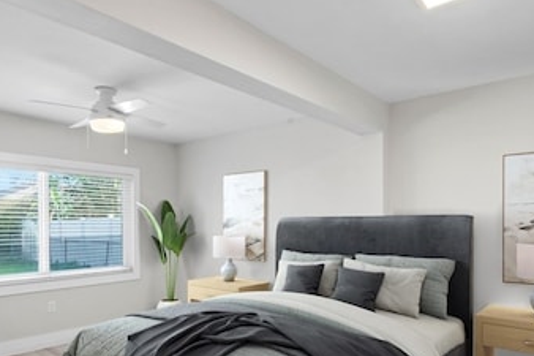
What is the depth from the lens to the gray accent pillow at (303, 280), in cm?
358.2
